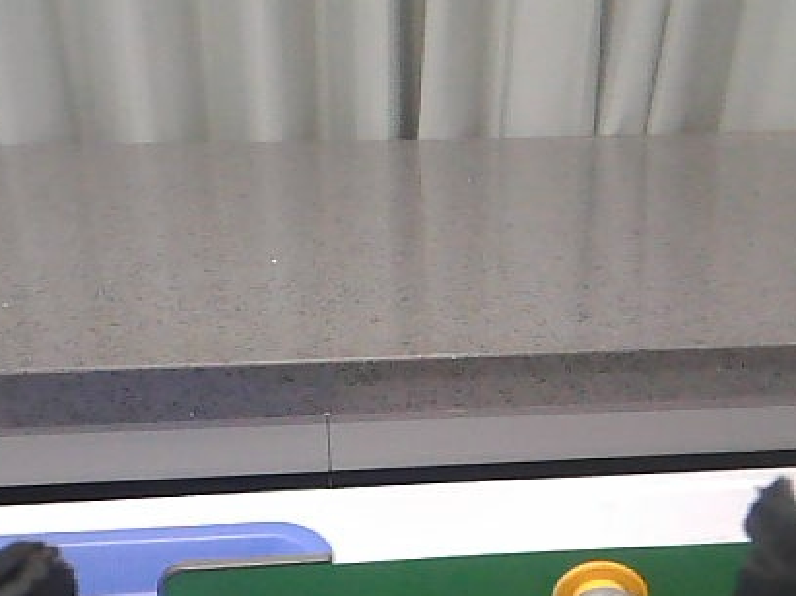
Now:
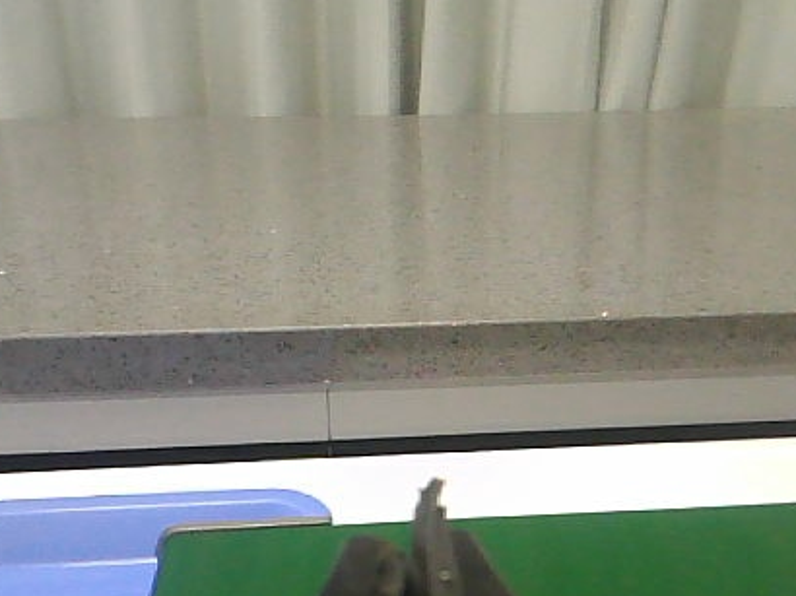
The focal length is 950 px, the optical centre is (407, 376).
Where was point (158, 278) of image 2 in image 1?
[159, 310]
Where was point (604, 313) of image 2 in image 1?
[603, 345]
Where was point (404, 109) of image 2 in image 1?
[404, 133]
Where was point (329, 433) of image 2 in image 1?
[329, 464]
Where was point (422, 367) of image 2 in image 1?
[422, 400]
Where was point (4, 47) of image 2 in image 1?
[7, 74]
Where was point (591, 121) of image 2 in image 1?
[590, 146]
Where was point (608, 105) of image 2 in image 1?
[607, 129]
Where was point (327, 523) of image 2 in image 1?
[326, 561]
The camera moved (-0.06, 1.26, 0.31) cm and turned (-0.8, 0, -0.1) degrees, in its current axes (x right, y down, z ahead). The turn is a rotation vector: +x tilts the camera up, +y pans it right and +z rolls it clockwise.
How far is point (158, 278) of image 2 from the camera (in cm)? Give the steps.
In image 1: (159, 310)
Lens distortion: small
Without the rotation = (159, 310) rotated by (0.8, 0, 0.1) degrees = (159, 296)
Disparity in y = 296 − 278 = 18 px
Pixels from centre = 296 − 376 = -80 px
Depth = (focal length × move down − pixels from centre × move ahead) ÷ disparity = (950 × 1.26 − (-80) × 0.31) ÷ 18 = (1197 − (-24.8)) ÷ 18 = 1221.8 ÷ 18 = 67.9 cm
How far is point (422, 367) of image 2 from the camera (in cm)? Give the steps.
In image 1: (422, 400)
Lens distortion: small
Without the rotation = (422, 400) rotated by (0.8, 0, 0.1) degrees = (422, 387)
Disparity in y = 387 − 367 = 20 px
Pixels from centre = 387 − 376 = 11 px
Depth = (focal length × move down − pixels from centre × move ahead) ÷ disparity = (950 × 1.26 − 11 × 0.31) ÷ 20 = (1197 − 3.41) ÷ 20 = 1193.59 ÷ 20 = 59.7 cm
